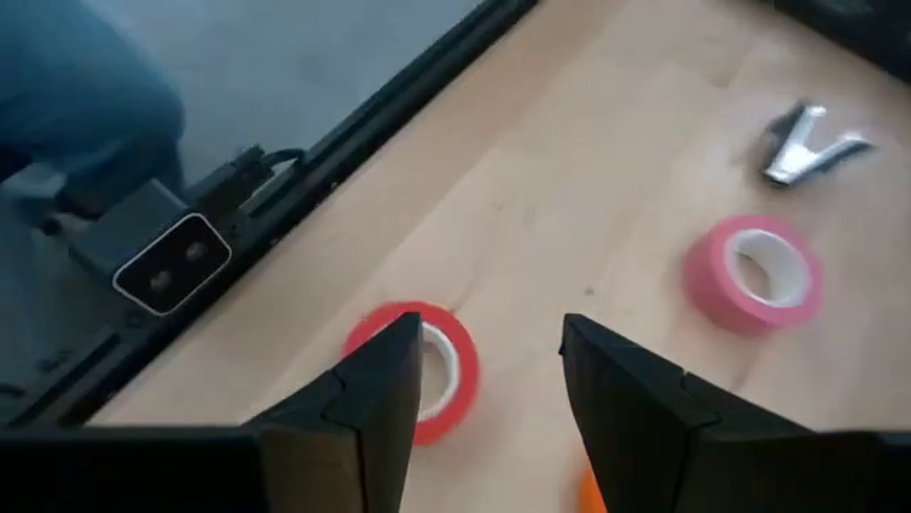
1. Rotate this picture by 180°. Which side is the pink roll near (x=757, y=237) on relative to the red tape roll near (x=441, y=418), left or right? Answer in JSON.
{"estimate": "left"}
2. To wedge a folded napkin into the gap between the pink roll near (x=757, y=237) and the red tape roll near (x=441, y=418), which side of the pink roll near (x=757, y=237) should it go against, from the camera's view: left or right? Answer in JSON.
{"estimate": "left"}
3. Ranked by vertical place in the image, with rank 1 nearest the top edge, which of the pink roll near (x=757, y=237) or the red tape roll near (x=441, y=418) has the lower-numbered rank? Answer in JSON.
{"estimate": "the pink roll"}
